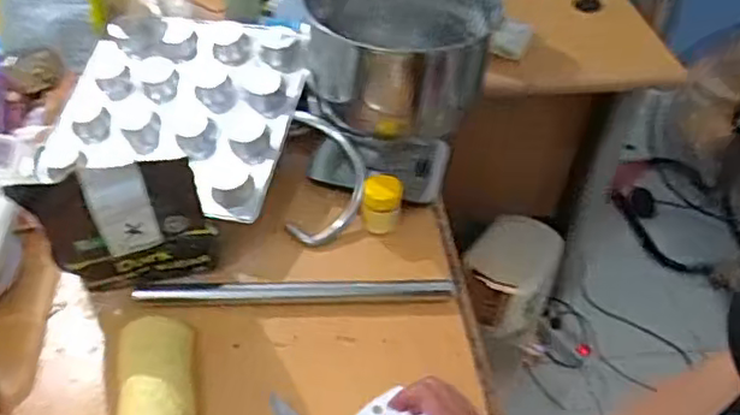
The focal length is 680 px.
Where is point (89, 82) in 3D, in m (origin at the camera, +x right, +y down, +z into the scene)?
(-0.377, -0.168, 0.888)

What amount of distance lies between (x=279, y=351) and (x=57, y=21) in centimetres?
56.2

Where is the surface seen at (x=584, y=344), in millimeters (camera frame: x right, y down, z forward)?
(494, 319, 1612)

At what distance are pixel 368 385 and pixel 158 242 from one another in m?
0.268

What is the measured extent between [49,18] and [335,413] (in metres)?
0.656

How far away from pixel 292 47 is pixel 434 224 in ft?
0.990

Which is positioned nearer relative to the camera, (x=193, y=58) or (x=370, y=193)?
(x=370, y=193)

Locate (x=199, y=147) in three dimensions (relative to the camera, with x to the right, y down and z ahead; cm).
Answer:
(-21.4, -7.5, 83.4)

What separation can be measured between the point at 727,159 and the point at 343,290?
155.3cm

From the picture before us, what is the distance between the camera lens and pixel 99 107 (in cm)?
87.1

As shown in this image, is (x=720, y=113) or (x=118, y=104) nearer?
(x=118, y=104)

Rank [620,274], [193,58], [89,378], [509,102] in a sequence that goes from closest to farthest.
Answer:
[89,378]
[193,58]
[509,102]
[620,274]

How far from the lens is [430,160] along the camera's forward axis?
922 millimetres

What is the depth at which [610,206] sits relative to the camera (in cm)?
197.1

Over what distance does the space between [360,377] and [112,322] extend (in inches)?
10.97

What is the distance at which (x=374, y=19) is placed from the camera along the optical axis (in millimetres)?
916

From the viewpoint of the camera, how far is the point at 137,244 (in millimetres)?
691

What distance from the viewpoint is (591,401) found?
1497 millimetres

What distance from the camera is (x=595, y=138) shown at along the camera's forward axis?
4.660ft

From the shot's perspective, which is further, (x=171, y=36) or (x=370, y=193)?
(x=171, y=36)

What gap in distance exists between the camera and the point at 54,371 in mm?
686

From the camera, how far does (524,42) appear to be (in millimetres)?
1181

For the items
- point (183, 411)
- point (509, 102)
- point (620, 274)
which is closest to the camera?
point (183, 411)
